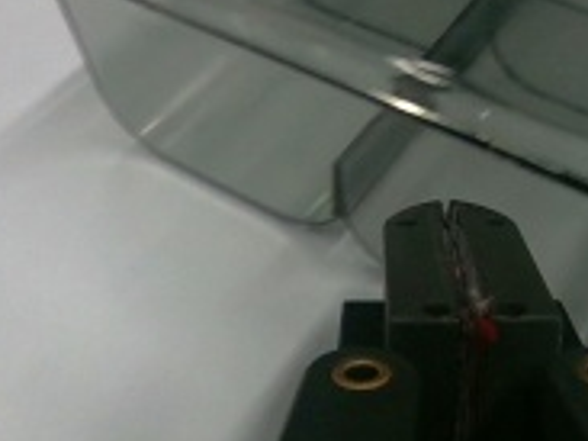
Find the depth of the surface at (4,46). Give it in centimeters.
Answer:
I'd estimate 18.6 cm.
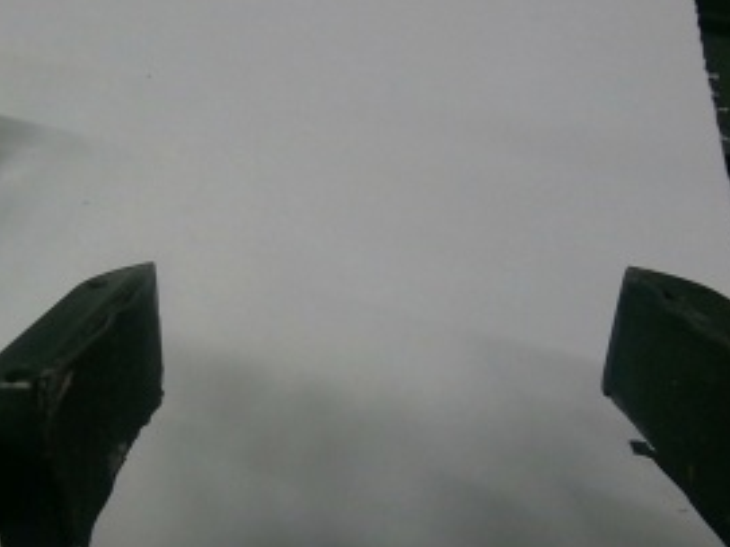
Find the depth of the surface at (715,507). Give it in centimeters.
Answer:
I'd estimate 7.5 cm.
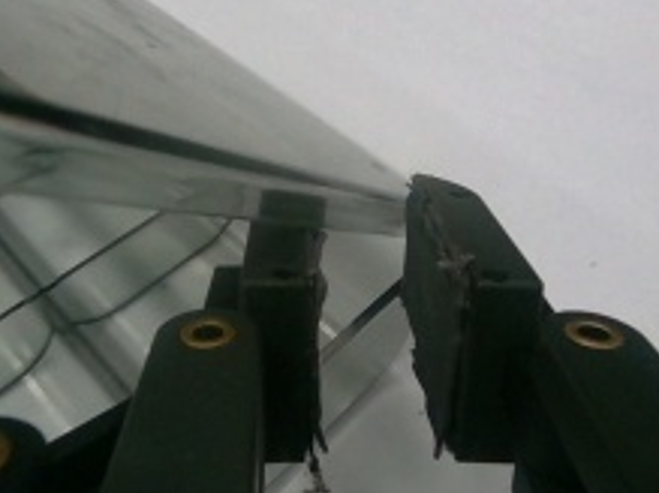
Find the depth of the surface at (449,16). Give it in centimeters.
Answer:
I'd estimate 26.9 cm.
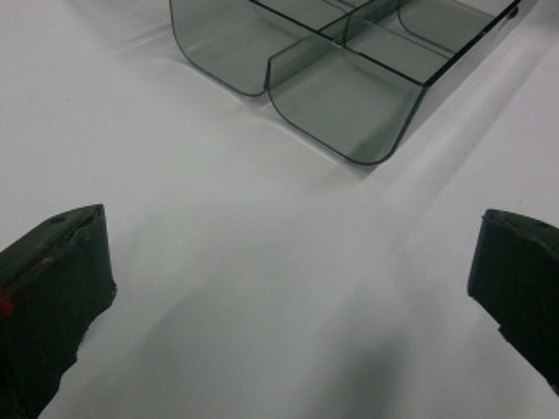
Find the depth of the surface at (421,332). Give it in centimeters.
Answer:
I'd estimate 12.0 cm.
